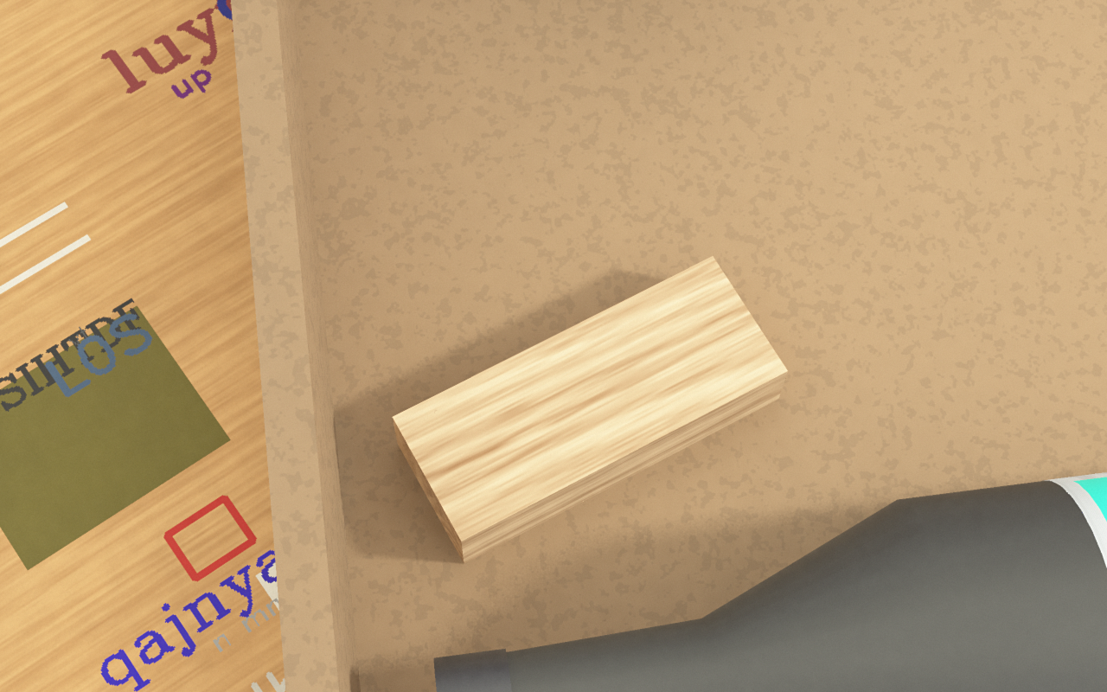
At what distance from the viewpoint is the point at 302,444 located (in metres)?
0.423

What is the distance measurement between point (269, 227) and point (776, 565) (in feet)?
0.524

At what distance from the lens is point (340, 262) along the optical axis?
0.522 metres

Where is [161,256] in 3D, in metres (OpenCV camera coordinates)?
(-0.112, -0.025, 0.525)

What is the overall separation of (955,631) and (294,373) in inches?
6.33

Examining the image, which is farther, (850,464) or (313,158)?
(313,158)

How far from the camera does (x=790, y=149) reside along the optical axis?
0.538 metres

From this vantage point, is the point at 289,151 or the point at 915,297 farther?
the point at 915,297

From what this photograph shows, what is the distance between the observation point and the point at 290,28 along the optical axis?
516mm

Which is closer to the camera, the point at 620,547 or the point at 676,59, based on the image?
the point at 620,547

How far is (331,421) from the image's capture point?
488mm

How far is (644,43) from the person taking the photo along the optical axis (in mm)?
552

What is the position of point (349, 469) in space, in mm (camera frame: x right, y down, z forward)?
(-55, 33, 497)

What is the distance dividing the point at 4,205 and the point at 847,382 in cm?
24.6

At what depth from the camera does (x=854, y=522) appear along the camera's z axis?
492 mm

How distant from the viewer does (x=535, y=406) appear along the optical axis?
0.484m

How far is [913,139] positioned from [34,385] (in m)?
0.260

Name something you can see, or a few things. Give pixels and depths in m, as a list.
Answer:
- block (588, 407): 0.484 m
